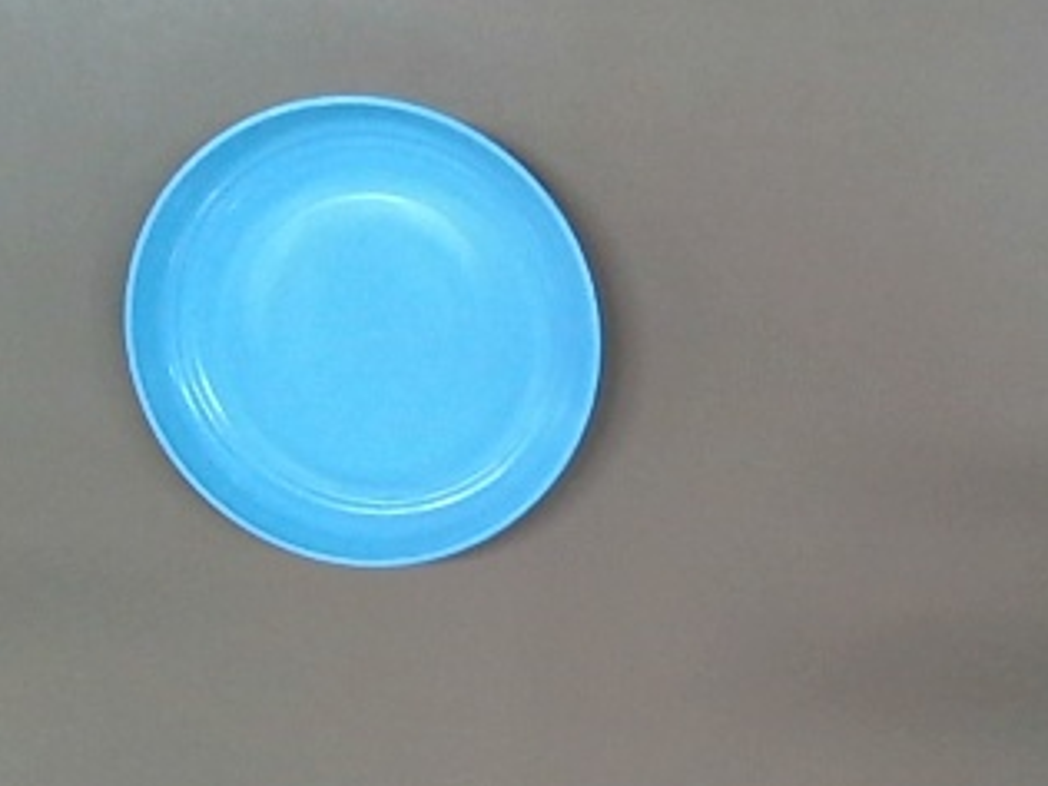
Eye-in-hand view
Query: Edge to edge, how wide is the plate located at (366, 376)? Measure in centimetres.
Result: Approx. 20.0cm
